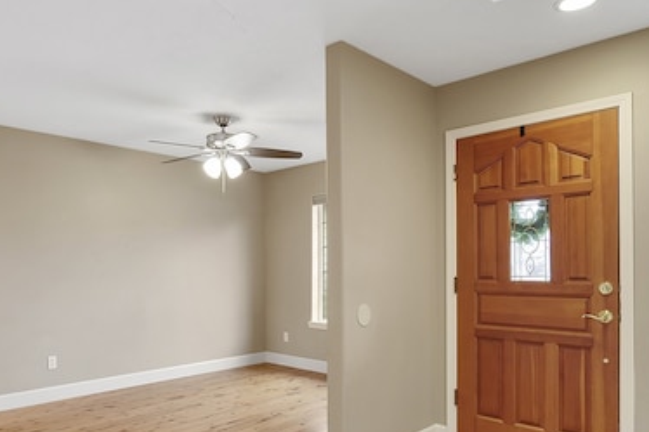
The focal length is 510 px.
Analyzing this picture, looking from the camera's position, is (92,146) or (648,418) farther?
(92,146)

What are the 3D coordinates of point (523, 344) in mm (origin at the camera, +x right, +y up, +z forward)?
(1262, -835, 3290)

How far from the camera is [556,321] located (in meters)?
3.18

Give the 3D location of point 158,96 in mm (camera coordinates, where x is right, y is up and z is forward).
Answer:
(-1276, 899, 3908)

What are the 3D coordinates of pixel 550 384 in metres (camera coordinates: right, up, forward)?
(1.39, -1.05, 3.16)

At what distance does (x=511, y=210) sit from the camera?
11.2 ft

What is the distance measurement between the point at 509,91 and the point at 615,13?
73cm

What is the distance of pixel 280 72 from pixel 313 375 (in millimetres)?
3730

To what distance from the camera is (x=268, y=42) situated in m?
3.11

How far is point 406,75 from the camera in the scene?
3600 millimetres

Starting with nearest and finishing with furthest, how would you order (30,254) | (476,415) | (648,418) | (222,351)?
(648,418) → (476,415) → (30,254) → (222,351)

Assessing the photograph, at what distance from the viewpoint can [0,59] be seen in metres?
3.18

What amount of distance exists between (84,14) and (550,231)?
9.63 ft

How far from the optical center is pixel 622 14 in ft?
9.53

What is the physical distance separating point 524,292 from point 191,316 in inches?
155

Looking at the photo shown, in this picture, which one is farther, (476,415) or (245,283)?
(245,283)

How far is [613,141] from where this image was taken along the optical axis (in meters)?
3.09

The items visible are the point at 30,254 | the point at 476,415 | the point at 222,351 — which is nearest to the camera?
the point at 476,415

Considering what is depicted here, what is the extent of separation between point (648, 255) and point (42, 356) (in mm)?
4906

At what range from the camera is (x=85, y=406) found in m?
4.41

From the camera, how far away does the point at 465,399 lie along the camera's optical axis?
11.5 feet

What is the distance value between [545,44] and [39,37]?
2.93 meters

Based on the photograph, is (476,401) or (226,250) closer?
(476,401)
